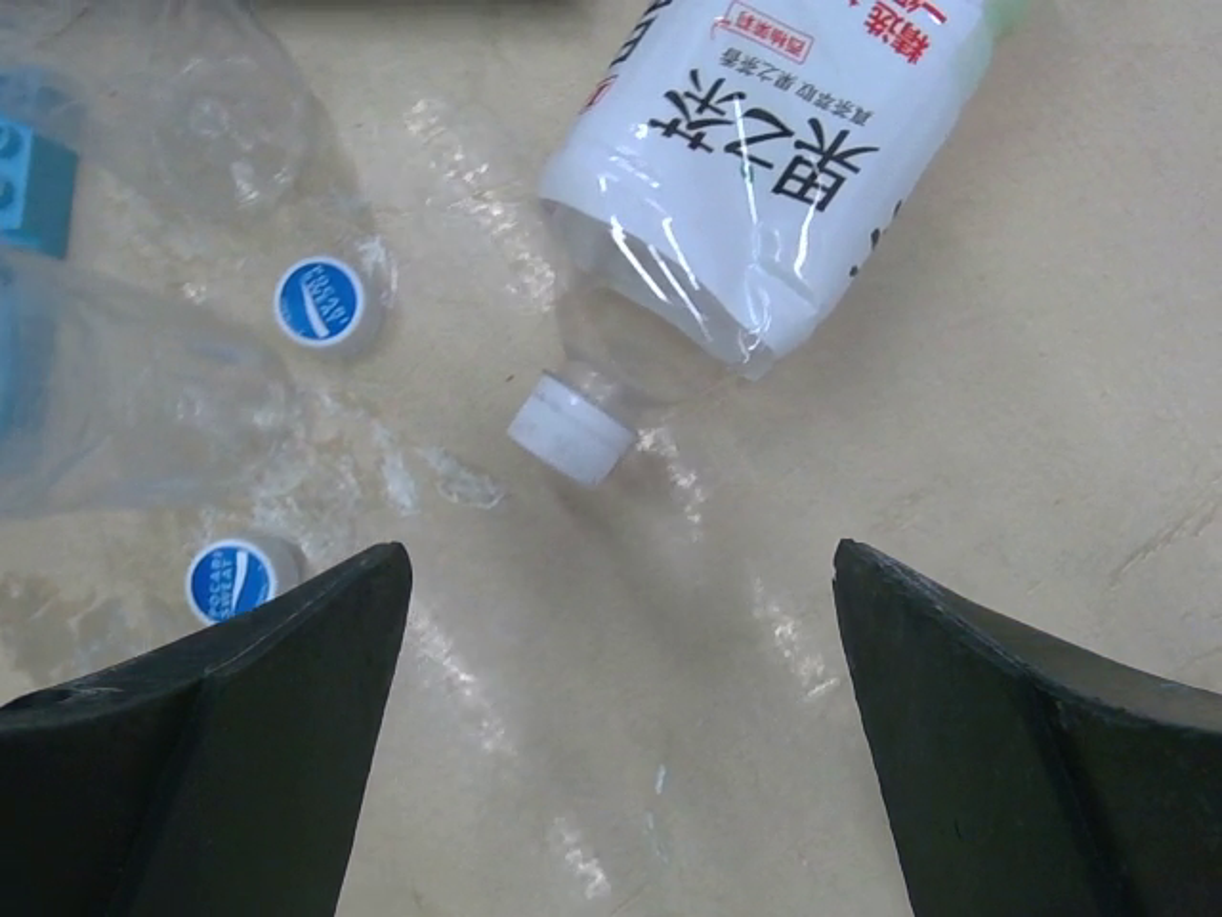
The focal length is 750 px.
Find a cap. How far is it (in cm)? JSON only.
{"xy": [562, 428], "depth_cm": 19.6}
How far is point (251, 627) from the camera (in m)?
0.099
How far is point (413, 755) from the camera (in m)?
0.244
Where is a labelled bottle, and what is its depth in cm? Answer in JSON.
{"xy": [753, 142], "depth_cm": 17.6}
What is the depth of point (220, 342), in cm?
24.7
